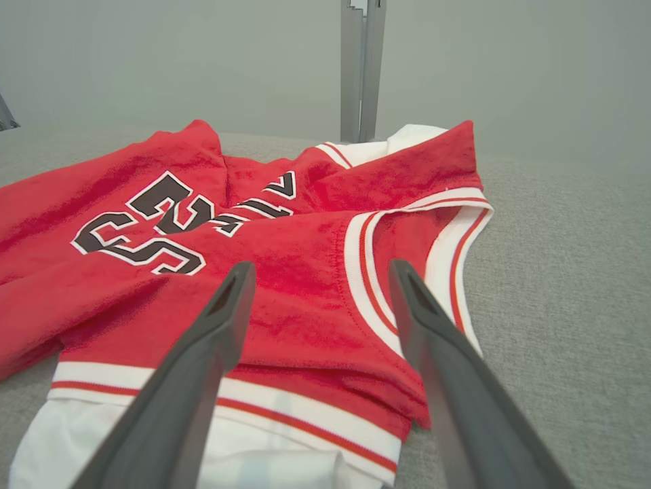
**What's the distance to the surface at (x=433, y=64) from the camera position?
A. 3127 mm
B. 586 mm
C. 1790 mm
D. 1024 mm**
B. 586 mm

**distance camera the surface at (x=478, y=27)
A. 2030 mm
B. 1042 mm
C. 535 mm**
C. 535 mm

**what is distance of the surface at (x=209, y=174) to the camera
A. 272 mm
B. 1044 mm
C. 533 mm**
A. 272 mm

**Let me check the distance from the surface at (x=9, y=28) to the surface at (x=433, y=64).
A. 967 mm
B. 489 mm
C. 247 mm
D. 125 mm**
A. 967 mm

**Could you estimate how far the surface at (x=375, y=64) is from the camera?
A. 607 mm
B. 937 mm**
A. 607 mm

